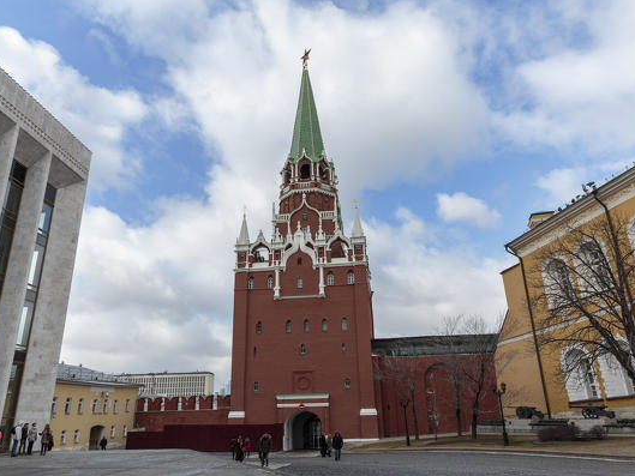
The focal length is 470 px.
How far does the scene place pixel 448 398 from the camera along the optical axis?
4024 cm

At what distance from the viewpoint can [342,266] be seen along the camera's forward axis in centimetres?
4247

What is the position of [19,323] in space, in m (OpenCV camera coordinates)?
(-14.51, 4.15, 22.69)

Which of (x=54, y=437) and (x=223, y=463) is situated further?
(x=54, y=437)

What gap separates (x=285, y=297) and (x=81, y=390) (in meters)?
18.5

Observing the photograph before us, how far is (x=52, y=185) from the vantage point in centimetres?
2729

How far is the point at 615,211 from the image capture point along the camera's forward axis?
2280cm

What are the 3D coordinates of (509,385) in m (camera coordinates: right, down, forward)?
(12.26, 9.44, 30.44)

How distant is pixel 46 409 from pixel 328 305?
2313 centimetres

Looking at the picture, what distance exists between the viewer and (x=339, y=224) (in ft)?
167

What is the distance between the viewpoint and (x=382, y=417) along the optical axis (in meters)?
39.1

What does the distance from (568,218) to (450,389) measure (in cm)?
2079

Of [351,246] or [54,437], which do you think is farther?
[351,246]

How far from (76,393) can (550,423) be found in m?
34.6

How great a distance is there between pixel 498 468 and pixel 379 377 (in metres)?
26.2

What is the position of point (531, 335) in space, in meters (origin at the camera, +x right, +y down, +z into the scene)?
(12.64, 5.76, 28.23)

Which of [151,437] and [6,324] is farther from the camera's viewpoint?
[151,437]

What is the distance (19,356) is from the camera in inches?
917

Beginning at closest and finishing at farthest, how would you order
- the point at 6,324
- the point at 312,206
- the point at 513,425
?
1. the point at 6,324
2. the point at 513,425
3. the point at 312,206

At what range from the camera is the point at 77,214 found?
27724 mm

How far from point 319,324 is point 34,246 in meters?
23.5

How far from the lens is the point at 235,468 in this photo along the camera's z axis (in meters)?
15.3

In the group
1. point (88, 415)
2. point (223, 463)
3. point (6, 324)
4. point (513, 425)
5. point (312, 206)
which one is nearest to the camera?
point (223, 463)
